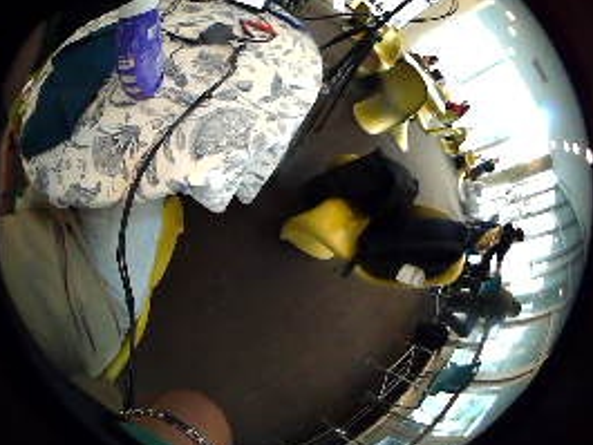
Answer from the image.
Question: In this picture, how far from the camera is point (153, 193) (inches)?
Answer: It's 6.9 inches away.

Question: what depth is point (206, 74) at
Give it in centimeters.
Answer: Estimated at 19.9 centimeters.

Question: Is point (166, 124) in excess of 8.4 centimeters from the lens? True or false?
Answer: True.

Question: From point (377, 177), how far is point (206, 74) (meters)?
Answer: I get 0.624 meters.

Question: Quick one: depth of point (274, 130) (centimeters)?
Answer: Roughly 25.4 centimeters.

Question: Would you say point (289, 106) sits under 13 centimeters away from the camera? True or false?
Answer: False.

